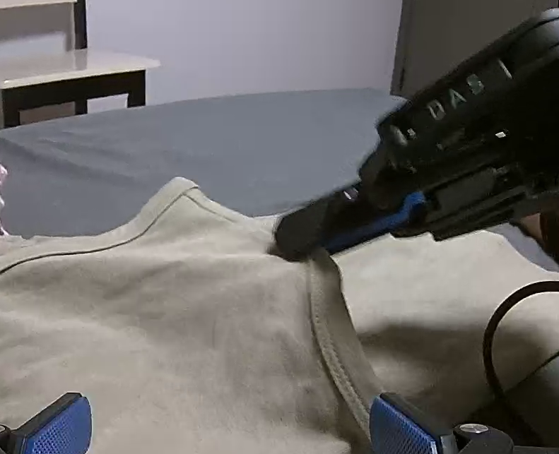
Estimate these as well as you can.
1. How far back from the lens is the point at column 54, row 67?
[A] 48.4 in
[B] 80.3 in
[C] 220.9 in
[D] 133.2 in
A
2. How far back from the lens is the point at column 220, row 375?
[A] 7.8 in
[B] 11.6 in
A
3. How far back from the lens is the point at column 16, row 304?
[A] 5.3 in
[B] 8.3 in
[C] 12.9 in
B
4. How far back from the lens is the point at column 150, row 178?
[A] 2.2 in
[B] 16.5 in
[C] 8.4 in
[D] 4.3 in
B
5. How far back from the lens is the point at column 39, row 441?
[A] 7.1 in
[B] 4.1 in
B
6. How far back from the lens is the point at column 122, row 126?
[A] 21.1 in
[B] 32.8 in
A
